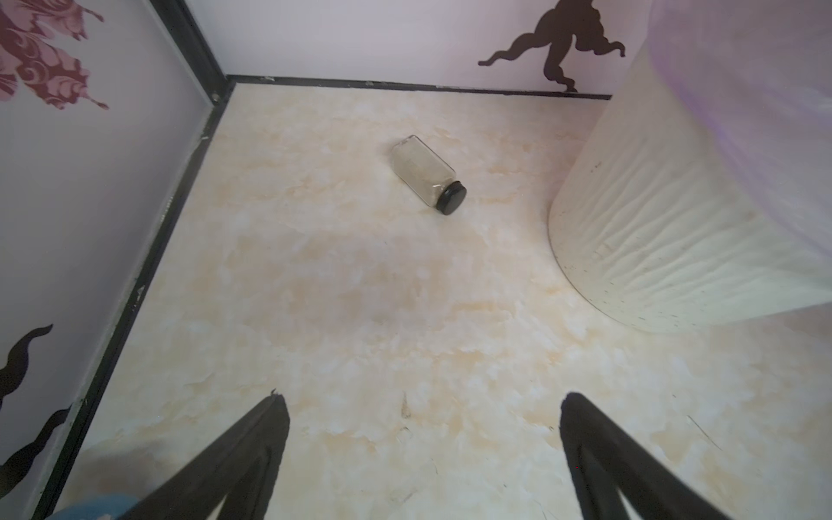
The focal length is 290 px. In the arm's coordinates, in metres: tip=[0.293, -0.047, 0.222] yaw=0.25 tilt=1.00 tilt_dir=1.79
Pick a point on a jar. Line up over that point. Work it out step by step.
Jar: pixel (428, 178)
Spot straight below the gripper: (410, 425)
Offset right in the picture ≈ 0.019 m
Offset up in the picture ≈ 0.250 m
Picture right, in the arm's axes = (cos(yaw), sin(yaw)) = (cos(0.25), sin(0.25)) = (0.969, 0.247)
Picture up, in the arm's axes = (-sin(yaw), cos(yaw)) = (-0.247, 0.969)
Move = offset right × picture right + offset up × picture up = 0.019 × (0.969, 0.247) + 0.250 × (-0.247, 0.969) = (-0.043, 0.247) m
Goal = tip + move = (0.293, -0.047) + (-0.043, 0.247) = (0.250, 0.200) m
Distance to move = √((-0.043)² + 0.247²) = 0.251 m
Lined up to begin with (within 0.02 m)? 0.251 ≥ 0.02, so no
